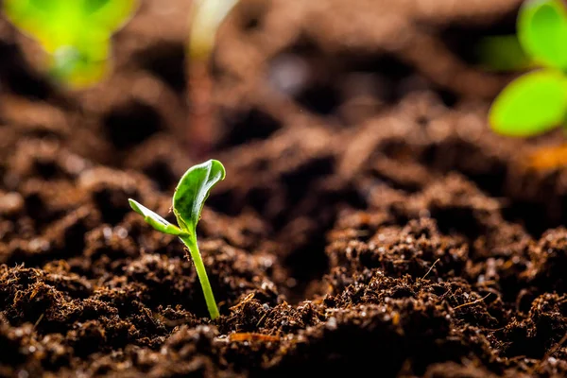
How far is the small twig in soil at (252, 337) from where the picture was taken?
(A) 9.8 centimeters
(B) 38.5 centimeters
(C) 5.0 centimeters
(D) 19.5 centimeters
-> D
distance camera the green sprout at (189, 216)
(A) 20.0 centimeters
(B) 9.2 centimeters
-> A
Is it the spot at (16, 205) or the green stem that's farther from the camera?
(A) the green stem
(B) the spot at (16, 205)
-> B
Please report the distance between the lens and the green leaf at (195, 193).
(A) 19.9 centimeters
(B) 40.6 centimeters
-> A
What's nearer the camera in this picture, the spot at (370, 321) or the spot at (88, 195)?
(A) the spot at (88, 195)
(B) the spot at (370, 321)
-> B
